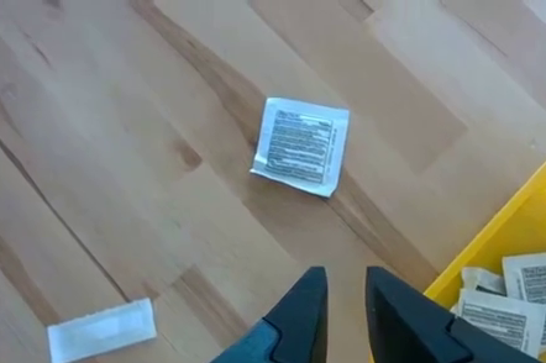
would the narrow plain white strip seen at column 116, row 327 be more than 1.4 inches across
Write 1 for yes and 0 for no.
0

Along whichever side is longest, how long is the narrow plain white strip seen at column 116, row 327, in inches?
Approximately 2.4 inches.

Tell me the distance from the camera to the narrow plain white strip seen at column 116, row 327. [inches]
Approximately 9.0 inches.

